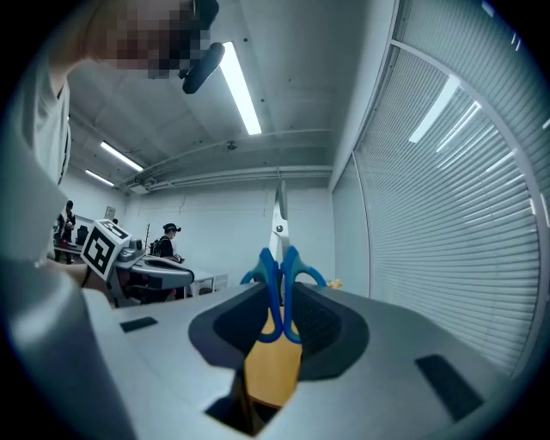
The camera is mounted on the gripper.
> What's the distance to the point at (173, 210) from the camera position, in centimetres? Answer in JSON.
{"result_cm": 319.1}
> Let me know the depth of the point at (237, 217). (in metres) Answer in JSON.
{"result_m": 2.805}
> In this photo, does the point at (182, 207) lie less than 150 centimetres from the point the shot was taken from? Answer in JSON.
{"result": false}
